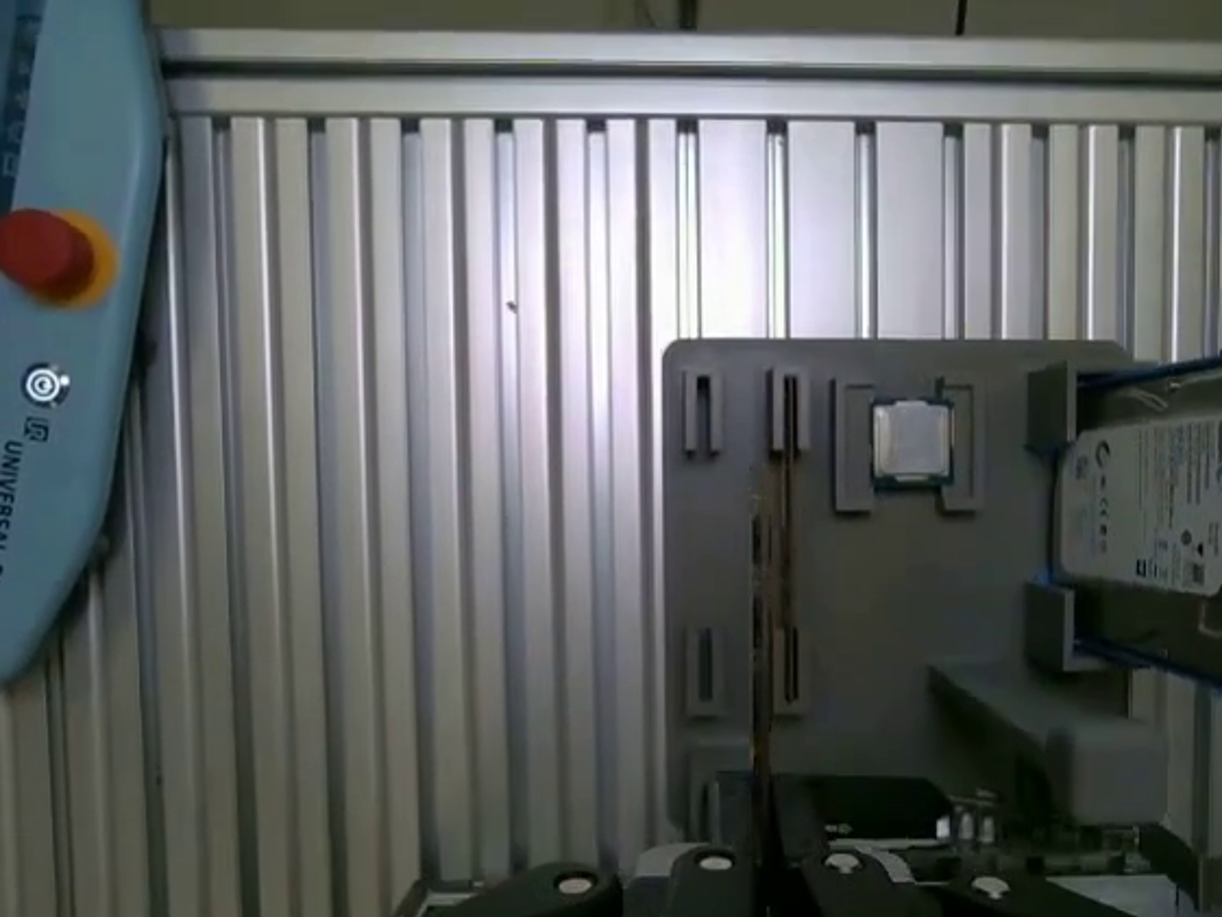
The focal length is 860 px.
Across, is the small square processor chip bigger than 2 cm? yes
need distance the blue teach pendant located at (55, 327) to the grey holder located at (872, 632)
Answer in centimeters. That's roughly 34.9 cm.
